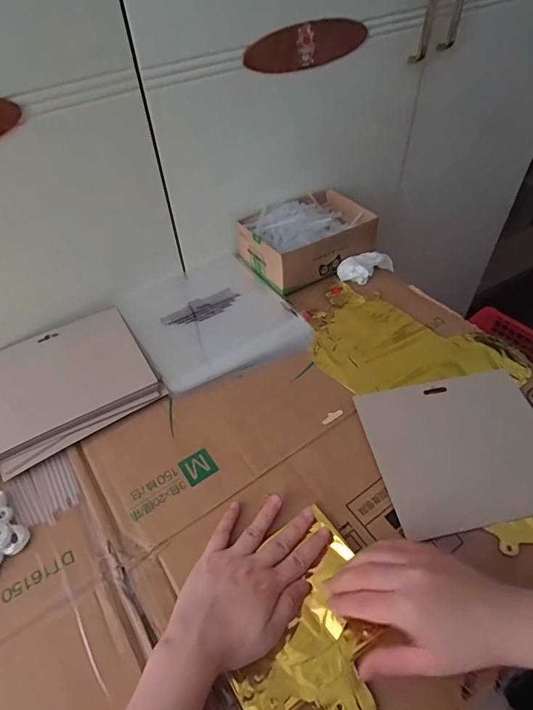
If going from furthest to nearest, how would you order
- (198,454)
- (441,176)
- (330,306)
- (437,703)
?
(441,176) → (330,306) → (198,454) → (437,703)

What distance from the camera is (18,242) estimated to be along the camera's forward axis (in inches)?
25.52

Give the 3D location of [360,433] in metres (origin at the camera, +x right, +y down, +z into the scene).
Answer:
(0.104, 0.086, 0.466)

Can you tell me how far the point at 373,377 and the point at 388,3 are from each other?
1.816ft

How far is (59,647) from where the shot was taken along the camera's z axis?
348mm

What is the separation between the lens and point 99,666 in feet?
1.117

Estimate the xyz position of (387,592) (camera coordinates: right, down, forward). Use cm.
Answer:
(8.9, 17.5, 31.0)

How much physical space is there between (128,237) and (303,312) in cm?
33.3

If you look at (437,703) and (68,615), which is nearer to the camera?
(437,703)

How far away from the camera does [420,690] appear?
1.066ft

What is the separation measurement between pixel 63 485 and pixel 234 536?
0.635ft

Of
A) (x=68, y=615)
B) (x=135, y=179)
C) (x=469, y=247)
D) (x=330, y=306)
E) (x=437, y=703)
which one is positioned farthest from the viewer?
(x=469, y=247)

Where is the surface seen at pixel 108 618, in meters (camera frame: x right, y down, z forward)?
(-0.135, 0.226, 0.363)

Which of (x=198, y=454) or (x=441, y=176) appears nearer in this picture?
(x=198, y=454)

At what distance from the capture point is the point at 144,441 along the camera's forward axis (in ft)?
1.573

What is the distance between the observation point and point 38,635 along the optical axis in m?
0.356

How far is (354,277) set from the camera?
637 mm

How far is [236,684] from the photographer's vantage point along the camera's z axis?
0.330m

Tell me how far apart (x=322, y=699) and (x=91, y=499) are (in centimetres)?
27.4

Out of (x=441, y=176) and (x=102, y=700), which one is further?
(x=441, y=176)

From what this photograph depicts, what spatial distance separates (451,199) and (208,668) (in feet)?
3.858

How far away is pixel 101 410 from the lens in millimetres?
504

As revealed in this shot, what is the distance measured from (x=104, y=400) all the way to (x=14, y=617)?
1.149 ft
